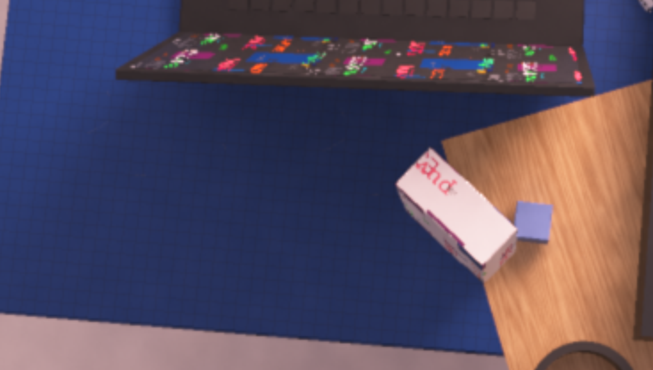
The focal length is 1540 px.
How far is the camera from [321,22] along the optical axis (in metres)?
1.33

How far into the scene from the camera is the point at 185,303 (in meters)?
1.32

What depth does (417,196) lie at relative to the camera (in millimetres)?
1140

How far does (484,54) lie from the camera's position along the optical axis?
1.24 metres

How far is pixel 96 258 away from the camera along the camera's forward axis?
1.33m

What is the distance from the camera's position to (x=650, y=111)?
1.29 meters

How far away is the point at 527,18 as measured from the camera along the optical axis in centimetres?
130.6

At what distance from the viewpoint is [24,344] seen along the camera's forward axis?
2.16 meters
